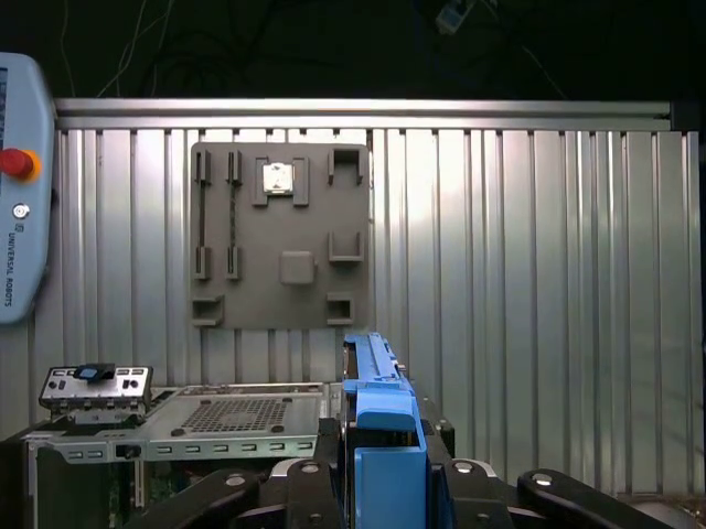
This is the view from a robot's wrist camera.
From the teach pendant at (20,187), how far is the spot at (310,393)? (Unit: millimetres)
385 mm
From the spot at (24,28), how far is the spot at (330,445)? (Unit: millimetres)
1750 mm
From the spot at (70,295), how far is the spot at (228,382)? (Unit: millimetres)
212 mm
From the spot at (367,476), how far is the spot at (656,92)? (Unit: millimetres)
1758 mm
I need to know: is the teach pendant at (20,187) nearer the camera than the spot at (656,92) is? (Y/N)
Y
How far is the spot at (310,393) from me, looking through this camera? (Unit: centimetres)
46.0 cm
